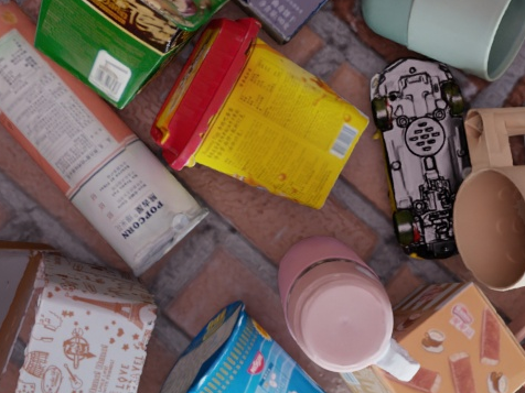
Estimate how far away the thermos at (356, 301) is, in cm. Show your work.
Opposite edges: (336, 239), (399, 380)
Actual span across the line of sight ~ 10.3 cm
Apparent span = sqrt((399 - 336)**2 + (380 - 239)**2) = 154 px
Focal length ~ 1010 px
Distance from the camera = focal length * actual span / apparent span = 1010 * 10.3 / 154 = 67.6 cm
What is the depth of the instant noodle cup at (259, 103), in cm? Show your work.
Opposite edges: (180, 72), (346, 165)
Actual span across the line of sight ~ 13.6 cm
Apparent span = sqrt((346 - 180)**2 + (165 - 72)**2) = 190 px
Distance from the camera = focal length * actual span / apparent span = 1010 * 13.6 / 190 = 72.3 cm
